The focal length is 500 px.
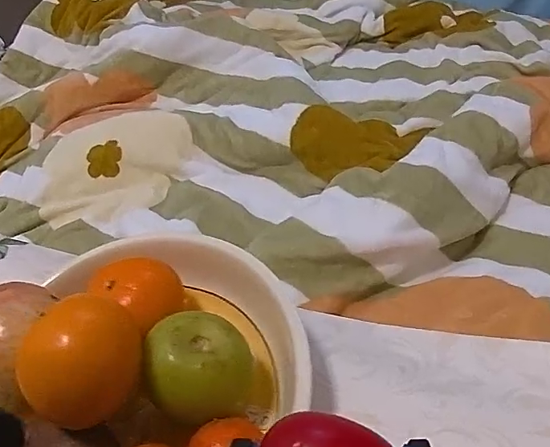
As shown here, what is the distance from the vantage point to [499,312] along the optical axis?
1.278 ft

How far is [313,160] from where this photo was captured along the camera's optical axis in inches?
24.85

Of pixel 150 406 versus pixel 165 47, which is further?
pixel 165 47

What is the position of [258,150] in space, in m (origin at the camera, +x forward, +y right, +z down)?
(0.666, -0.023, -0.100)

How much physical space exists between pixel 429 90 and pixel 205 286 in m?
0.589

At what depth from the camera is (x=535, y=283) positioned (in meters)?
0.434

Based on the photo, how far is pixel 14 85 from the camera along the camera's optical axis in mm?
1002

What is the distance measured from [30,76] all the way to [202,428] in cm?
107.3

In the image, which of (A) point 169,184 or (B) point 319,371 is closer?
(B) point 319,371

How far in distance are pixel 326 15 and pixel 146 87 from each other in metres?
0.388

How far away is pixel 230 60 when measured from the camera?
2.774 feet

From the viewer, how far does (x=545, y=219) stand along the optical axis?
20.69 inches

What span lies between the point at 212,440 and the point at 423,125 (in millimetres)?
579

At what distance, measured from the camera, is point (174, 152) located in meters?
0.706

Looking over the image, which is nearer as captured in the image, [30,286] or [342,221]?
[30,286]

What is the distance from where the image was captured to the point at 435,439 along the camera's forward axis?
19.7 cm

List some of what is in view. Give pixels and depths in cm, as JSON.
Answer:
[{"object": "floral tablecloth", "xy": [526, 424], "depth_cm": 19.3}, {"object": "bowl", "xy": [283, 296], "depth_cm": 23.1}]

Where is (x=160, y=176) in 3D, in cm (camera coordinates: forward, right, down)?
(70.5, -16.6, -7.3)
